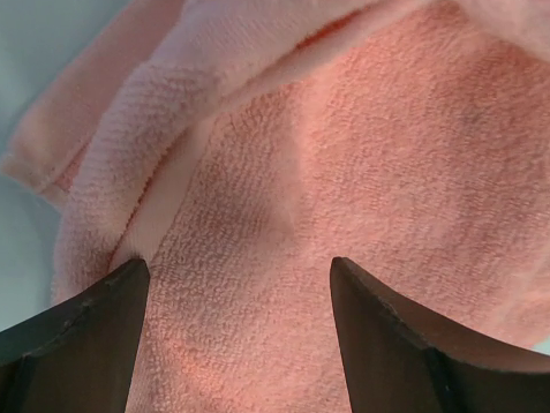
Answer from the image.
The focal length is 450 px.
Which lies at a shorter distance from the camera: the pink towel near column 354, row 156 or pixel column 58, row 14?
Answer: Pixel column 58, row 14
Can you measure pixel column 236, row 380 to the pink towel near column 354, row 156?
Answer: ~10.4 centimeters
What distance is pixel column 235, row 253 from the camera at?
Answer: ~16.4 centimeters
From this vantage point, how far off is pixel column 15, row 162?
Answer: ~13.1 centimeters
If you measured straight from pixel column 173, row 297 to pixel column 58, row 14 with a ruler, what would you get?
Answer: ~9.7 centimeters
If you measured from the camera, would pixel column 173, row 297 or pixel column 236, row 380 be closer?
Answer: Pixel column 173, row 297
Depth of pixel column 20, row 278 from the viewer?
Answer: ~14.6 centimeters
